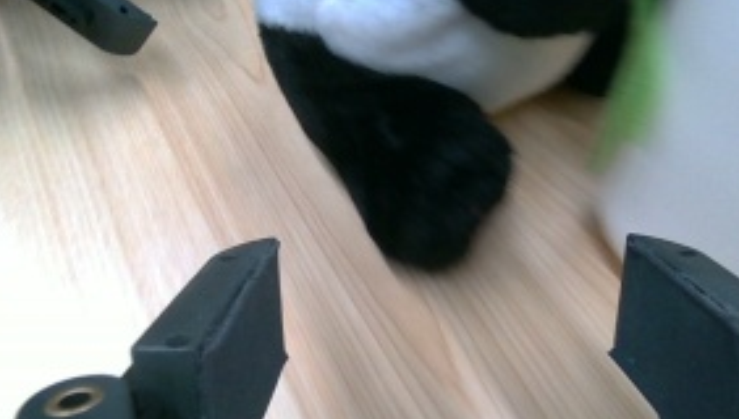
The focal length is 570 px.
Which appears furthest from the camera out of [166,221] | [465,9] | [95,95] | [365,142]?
[95,95]

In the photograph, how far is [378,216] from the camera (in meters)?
0.17

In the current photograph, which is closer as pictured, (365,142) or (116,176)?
(365,142)

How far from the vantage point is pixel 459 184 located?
0.16 m

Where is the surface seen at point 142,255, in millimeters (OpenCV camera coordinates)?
(-70, 15, 182)

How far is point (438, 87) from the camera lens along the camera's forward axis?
0.16 m

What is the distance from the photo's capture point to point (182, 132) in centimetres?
21.8

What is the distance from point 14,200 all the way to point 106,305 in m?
0.06

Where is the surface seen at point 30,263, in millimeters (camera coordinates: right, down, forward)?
(-104, 17, 180)

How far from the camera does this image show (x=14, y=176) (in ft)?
0.67

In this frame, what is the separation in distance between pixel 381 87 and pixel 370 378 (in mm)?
81

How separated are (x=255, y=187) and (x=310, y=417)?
0.275ft

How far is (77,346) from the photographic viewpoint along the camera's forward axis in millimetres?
162

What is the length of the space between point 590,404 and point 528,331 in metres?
0.03

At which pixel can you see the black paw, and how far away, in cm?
(428, 179), 16.2 cm

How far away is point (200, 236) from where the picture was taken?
7.34 inches

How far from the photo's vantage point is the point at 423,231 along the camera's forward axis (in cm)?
16.4

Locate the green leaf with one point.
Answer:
(638, 90)

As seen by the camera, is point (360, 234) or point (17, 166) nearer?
point (360, 234)
